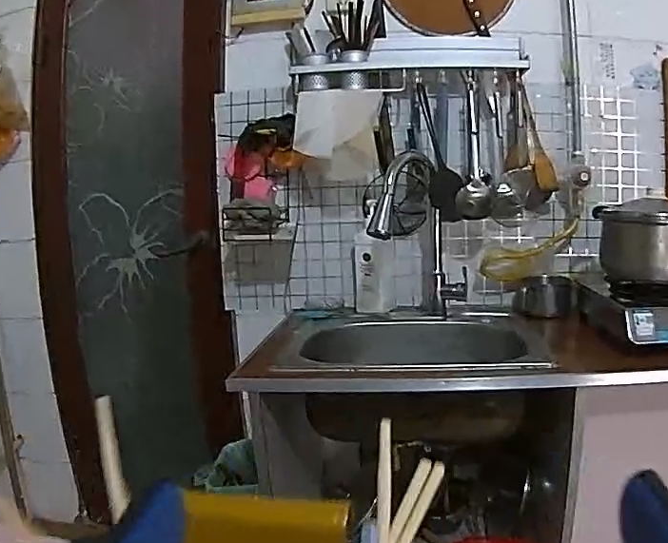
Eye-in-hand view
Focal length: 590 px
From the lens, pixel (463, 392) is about 105.3 centimeters away.
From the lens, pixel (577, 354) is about 104.4 centimeters away.
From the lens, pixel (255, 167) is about 151.2 centimeters away.
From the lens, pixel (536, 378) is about 94.1 centimeters away.
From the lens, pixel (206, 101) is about 155.6 centimeters away.
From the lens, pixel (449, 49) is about 139.9 centimeters away.
